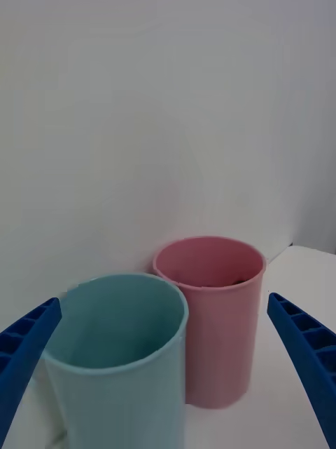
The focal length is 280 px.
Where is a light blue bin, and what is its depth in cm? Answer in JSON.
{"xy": [110, 346], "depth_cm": 38.9}
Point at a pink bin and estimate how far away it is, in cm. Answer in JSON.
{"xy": [222, 289], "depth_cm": 33.5}
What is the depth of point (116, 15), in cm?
31.3
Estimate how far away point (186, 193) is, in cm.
47.3
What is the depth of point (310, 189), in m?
0.921
